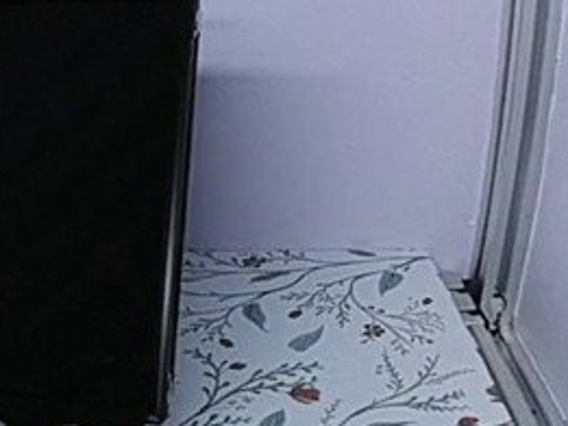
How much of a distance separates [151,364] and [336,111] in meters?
0.247

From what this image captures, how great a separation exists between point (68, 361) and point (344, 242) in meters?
0.268

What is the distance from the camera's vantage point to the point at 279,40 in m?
0.474

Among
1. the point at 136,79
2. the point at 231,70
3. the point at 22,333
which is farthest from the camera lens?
the point at 231,70

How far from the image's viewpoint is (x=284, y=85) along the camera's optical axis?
0.486 meters

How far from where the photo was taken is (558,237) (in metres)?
0.466

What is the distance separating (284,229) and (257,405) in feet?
0.582

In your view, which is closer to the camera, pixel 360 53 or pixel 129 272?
pixel 129 272

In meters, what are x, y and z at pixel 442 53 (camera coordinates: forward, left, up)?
(0.485, -0.108, 0.107)

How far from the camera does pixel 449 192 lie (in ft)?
1.720

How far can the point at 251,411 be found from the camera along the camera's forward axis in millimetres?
366

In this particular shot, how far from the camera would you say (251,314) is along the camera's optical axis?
45.2 cm

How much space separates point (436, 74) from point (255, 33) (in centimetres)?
12.5

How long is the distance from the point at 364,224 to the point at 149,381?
0.850 ft

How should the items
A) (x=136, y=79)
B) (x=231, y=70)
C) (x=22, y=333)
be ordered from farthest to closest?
1. (x=231, y=70)
2. (x=136, y=79)
3. (x=22, y=333)

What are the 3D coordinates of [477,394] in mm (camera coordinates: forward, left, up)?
(385, -106, -97)

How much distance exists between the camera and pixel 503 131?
49.3cm

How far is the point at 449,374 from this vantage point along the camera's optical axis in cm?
40.0

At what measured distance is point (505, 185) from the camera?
0.505 meters

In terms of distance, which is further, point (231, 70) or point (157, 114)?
point (231, 70)

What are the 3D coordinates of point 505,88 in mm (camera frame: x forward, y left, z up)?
(485, -151, 85)

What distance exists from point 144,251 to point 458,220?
284mm

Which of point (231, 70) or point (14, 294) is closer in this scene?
point (14, 294)
